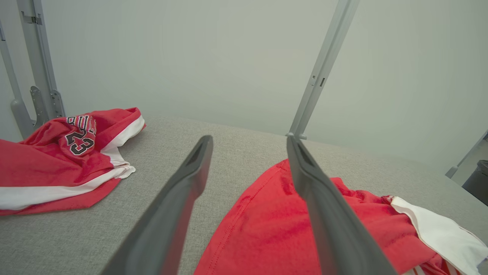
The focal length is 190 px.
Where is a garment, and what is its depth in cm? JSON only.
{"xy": [63, 167], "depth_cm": 22.2}
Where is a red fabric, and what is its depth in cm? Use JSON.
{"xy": [261, 243], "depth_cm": 21.8}
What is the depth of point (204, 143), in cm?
9.7
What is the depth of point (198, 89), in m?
0.728
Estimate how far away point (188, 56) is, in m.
0.669
